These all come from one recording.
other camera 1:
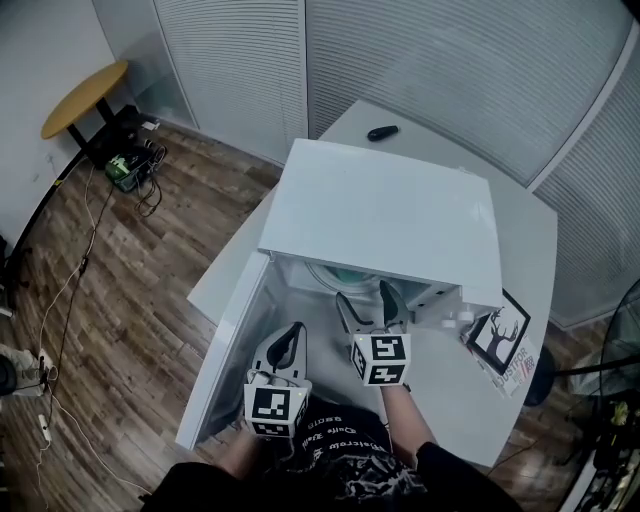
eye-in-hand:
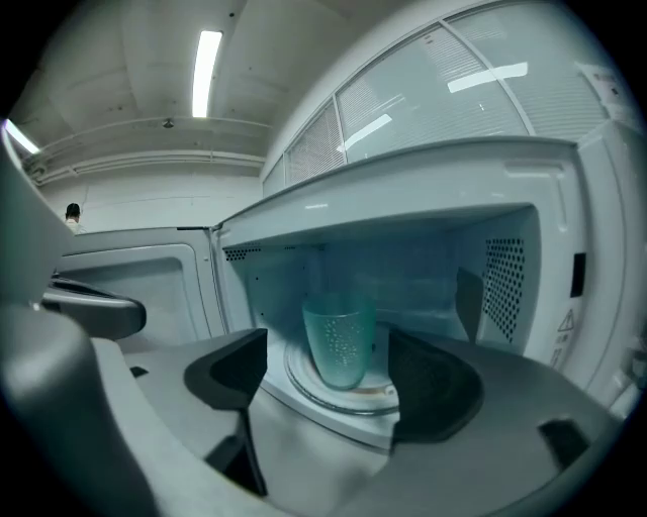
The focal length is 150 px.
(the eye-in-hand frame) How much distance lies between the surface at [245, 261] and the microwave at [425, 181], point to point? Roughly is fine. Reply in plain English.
That's roughly 223 mm.

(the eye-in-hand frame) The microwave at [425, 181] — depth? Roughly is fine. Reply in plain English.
Roughly 60 mm from the viewpoint.

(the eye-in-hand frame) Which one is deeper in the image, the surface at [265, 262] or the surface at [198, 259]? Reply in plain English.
The surface at [265, 262] is deeper.

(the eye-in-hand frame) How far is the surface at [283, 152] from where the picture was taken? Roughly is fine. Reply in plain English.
Looks like 1757 mm.

